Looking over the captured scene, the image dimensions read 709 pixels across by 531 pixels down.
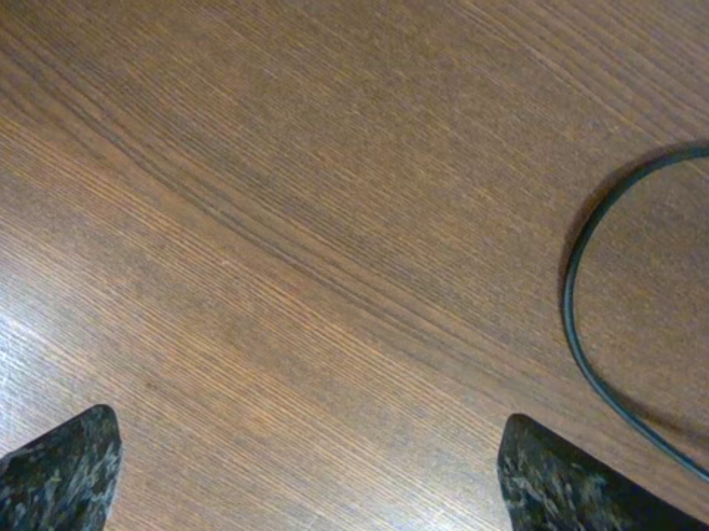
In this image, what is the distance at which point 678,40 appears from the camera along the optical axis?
27.6cm

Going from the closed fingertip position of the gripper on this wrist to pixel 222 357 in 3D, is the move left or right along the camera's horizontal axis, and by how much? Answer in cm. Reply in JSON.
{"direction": "left", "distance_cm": 6.5}

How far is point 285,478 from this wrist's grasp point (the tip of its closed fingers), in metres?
0.19

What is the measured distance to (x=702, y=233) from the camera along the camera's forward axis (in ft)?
0.92

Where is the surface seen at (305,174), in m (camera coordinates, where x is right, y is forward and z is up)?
(-0.027, 0.261, 0.050)

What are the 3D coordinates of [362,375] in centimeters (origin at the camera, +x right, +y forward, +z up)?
(0.4, 26.6, -6.1)

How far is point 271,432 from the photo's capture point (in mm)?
263

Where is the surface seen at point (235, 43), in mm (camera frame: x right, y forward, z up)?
(-65, 256, 121)

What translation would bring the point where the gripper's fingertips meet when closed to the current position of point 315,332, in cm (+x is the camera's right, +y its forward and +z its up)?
(-1.4, 16.9, -0.3)

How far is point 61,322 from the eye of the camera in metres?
0.25

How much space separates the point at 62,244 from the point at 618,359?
315 mm

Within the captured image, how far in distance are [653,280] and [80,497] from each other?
0.29 metres

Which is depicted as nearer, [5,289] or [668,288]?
[5,289]

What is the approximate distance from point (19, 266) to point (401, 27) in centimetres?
24.7

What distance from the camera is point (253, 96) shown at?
0.26 meters

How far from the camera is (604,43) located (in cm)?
27.3

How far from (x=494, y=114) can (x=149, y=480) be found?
0.916 ft

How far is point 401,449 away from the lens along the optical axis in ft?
0.88

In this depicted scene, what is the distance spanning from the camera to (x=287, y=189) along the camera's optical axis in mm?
260

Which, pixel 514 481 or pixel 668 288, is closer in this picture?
pixel 514 481

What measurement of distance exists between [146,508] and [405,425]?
0.15 m

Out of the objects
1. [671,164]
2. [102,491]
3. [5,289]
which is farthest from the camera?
[671,164]

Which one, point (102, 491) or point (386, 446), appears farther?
point (386, 446)

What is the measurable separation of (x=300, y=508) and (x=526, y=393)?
0.465 feet

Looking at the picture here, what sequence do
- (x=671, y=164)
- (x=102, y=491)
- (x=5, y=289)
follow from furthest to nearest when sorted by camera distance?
1. (x=671, y=164)
2. (x=5, y=289)
3. (x=102, y=491)

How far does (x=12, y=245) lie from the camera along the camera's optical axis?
0.818 feet

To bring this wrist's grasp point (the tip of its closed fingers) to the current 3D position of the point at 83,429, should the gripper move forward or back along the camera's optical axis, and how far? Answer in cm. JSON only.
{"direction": "back", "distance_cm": 1.8}
